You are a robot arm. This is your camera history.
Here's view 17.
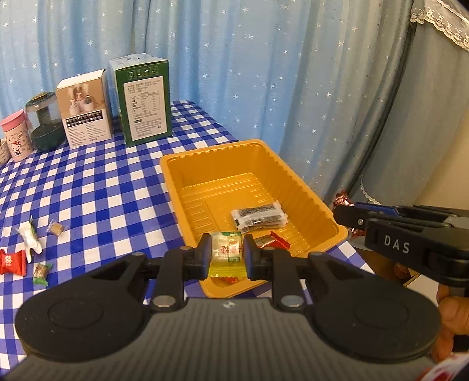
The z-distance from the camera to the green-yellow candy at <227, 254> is 13.8 centimetres.
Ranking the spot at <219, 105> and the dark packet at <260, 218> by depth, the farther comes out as the spot at <219, 105>.
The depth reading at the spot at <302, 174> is 117.1 centimetres.
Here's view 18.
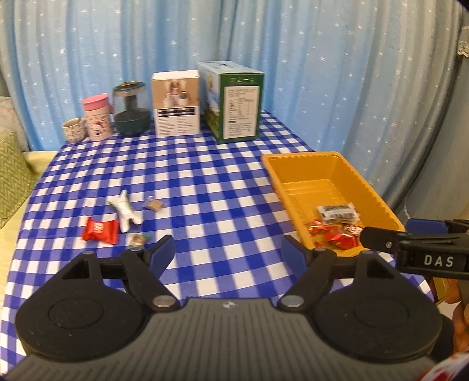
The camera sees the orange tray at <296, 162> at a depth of 47.5 centimetres.
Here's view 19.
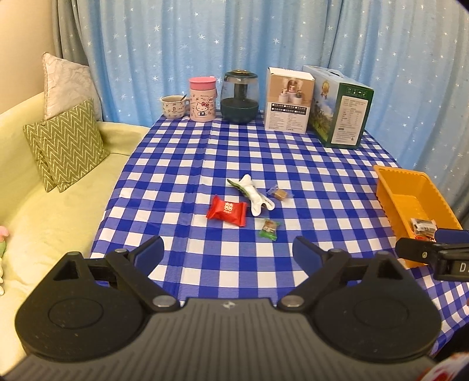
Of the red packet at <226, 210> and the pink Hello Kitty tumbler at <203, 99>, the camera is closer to the red packet.
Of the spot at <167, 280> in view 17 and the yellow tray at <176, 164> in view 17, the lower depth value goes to the spot at <167, 280> in view 17.
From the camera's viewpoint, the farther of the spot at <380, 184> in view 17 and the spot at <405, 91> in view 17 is the spot at <380, 184> in view 17.
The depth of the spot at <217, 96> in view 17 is 84.2 centimetres.
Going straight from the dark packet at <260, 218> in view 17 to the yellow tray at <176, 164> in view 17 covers 17.6 centimetres.
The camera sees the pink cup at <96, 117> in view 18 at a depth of 57.7 centimetres.
